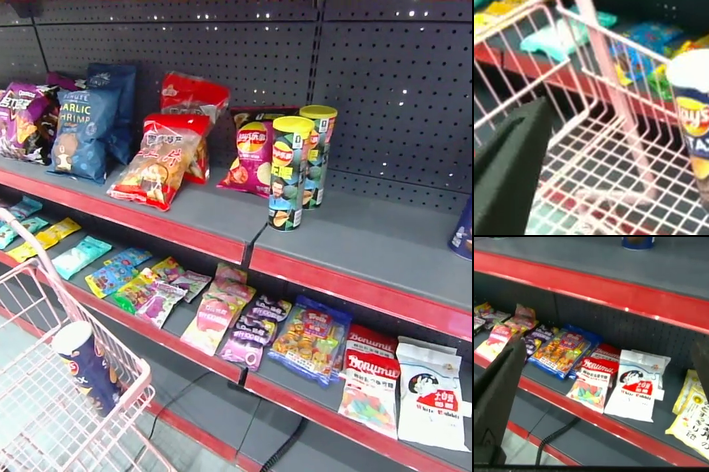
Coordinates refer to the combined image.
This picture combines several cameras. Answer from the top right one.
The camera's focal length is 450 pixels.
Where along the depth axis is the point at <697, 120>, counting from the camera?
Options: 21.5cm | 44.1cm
44.1cm

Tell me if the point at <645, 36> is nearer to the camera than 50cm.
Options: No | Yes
No

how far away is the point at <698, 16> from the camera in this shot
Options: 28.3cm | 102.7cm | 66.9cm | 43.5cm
102.7cm

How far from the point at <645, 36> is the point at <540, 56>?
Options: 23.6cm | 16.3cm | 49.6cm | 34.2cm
23.6cm

